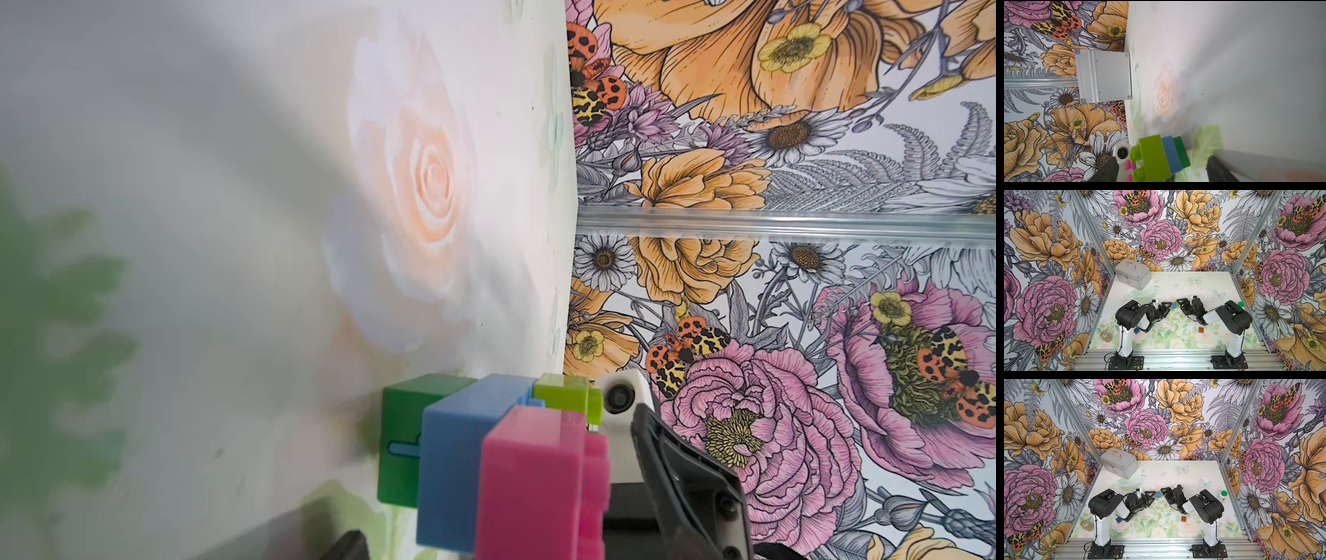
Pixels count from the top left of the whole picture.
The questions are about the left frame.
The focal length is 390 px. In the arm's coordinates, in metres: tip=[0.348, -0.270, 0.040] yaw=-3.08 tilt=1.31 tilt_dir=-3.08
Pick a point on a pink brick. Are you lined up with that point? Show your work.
Pink brick: at (533, 513)
Going straight down, the gripper lands at: (390, 518)
Gap right in the image: about -0.009 m (measured parallel to the ground, though from here the point appears right of the landing spot)
Gap up in the image: about 0.027 m
Image right, in the arm's axes = (cos(yaw), sin(yaw)) = (cos(-3.08), sin(-3.08)) = (-0.998, -0.062)
Image up, in the arm's axes = (-sin(yaw), cos(yaw)) = (0.062, -0.998)
Move = gap right * image right + gap up * image up = -0.009 * (-0.998, -0.062) + 0.027 * (0.062, -0.998) = (0.011, -0.026) m
New position = tip + move = (0.348, -0.270) + (0.011, -0.026) = (0.359, -0.296) m
Distance to move = sqrt(0.011^2 + (-0.026)^2) = 0.028 m
Lined up (within 0.02 m)? 0.028 >= 0.02, so no
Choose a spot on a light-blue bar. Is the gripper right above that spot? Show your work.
Light-blue bar: at (455, 471)
Going straight down, the gripper lands at: (390, 518)
Gap right in the image: about -0.002 m
Gap up in the image: about 0.023 m
Image right, in the arm's axes = (cos(yaw), sin(yaw)) = (cos(-3.08), sin(-3.08)) = (-0.998, -0.062)
Image up, in the arm's axes = (-sin(yaw), cos(yaw)) = (0.062, -0.998)
Move = gap right * image right + gap up * image up = -0.002 * (-0.998, -0.062) + 0.023 * (0.062, -0.998) = (0.003, -0.023) m
New position = tip + move = (0.348, -0.270) + (0.003, -0.023) = (0.351, -0.293) m
Distance to move = sqrt(0.003^2 + (-0.023)^2) = 0.023 m
Lined up (within 0.02 m)? 0.023 >= 0.02, so no
